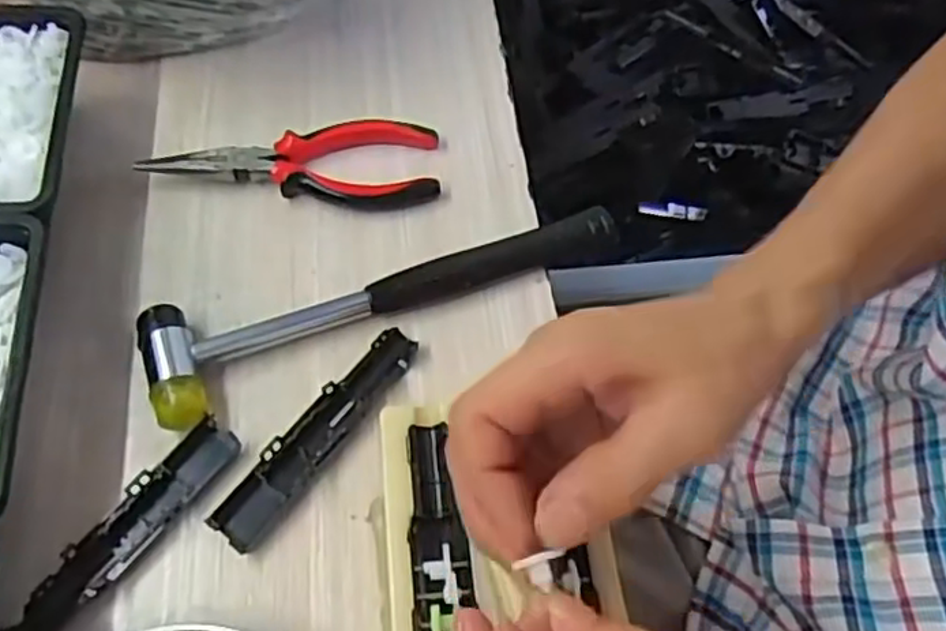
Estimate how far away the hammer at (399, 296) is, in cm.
39.8
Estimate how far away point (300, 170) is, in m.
0.434
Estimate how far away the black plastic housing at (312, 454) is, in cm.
36.5
